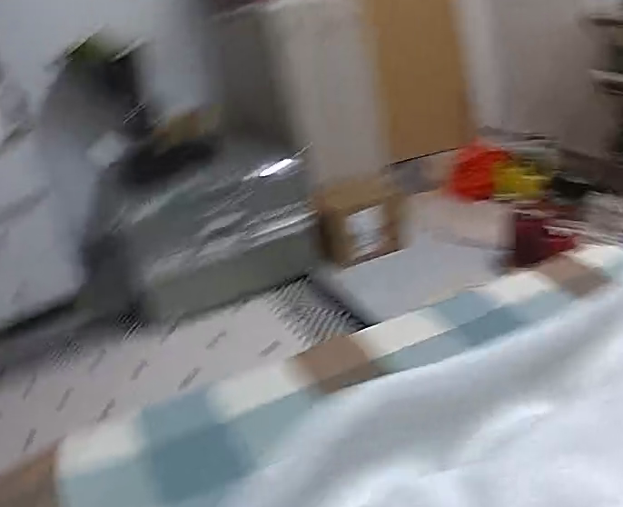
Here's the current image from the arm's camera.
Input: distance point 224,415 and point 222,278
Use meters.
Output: Approx. 1.03 metres.
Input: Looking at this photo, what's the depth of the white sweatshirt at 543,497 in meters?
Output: Approx. 0.21 metres.
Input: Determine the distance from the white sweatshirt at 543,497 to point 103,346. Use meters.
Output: Approx. 1.33 metres.
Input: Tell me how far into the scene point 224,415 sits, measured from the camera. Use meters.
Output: Approx. 0.37 metres.
